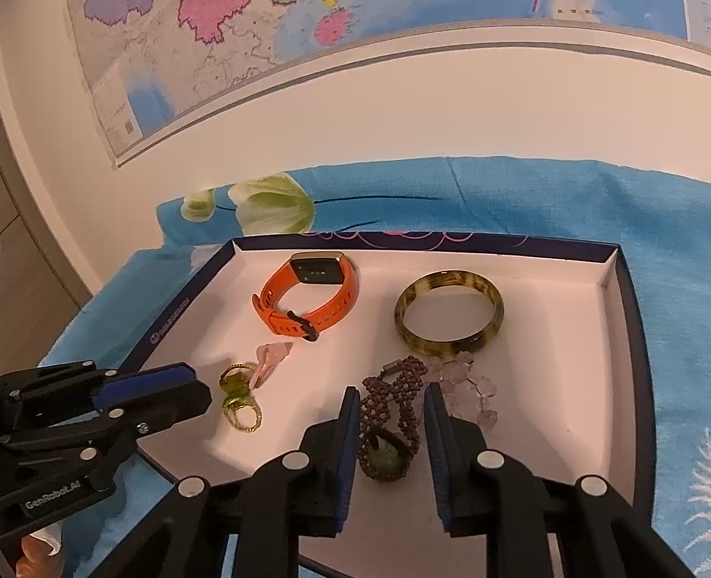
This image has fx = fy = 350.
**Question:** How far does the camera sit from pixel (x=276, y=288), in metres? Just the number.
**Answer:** 0.243

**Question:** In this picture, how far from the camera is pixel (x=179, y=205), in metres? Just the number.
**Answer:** 0.451

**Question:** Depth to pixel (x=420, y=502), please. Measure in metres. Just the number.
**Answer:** 0.118

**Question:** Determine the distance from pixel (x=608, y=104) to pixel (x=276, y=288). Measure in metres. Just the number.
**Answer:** 0.280

